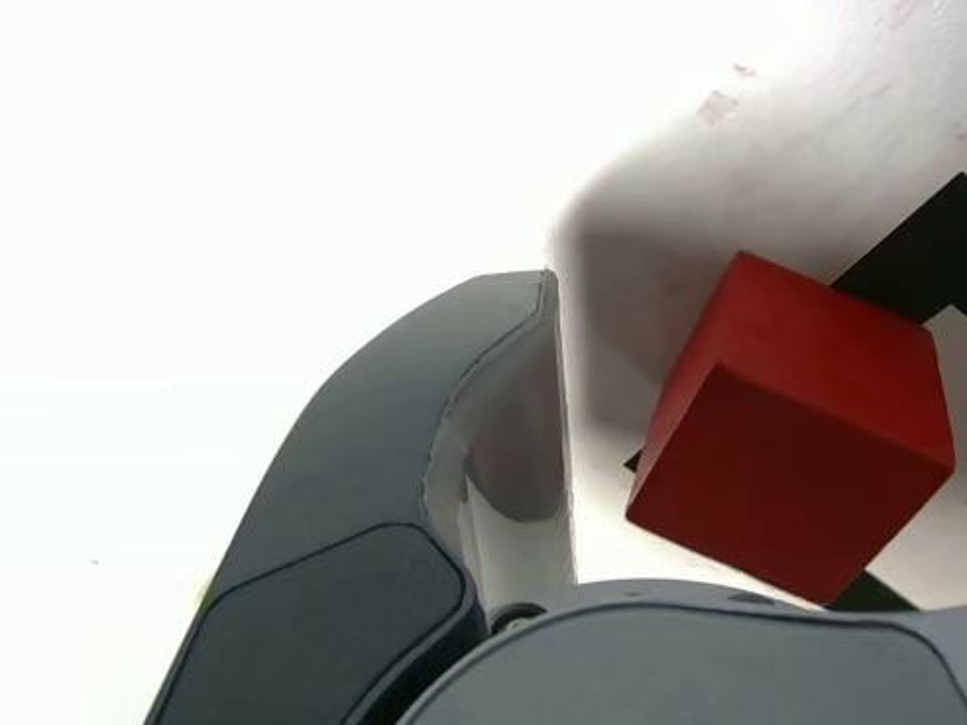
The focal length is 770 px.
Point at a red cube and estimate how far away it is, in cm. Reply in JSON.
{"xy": [796, 446], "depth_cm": 11.8}
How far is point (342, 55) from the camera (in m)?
0.149
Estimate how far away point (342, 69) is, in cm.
15.1
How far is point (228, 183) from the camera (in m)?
0.175
